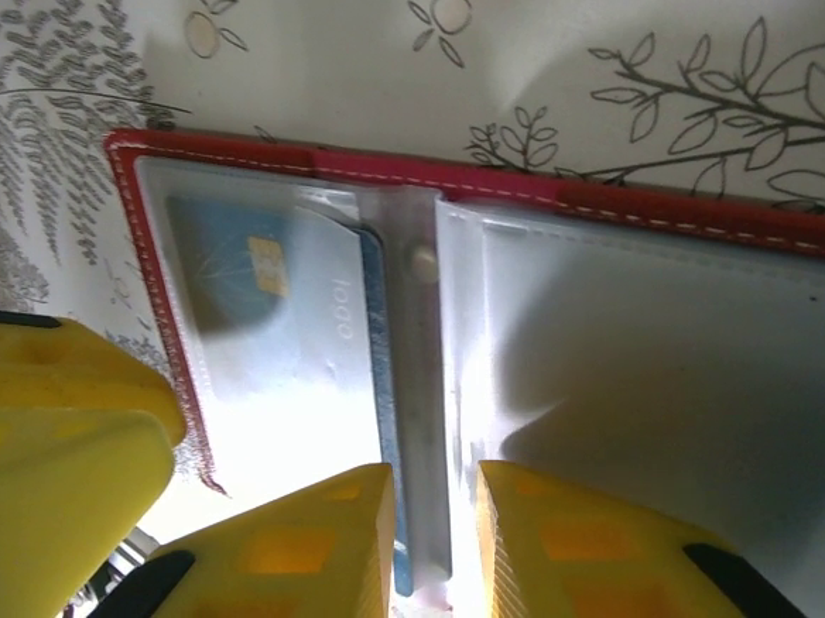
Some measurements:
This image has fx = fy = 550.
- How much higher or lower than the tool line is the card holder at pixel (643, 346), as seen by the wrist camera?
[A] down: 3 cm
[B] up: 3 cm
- [B]
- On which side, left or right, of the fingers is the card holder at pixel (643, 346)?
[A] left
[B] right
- [B]
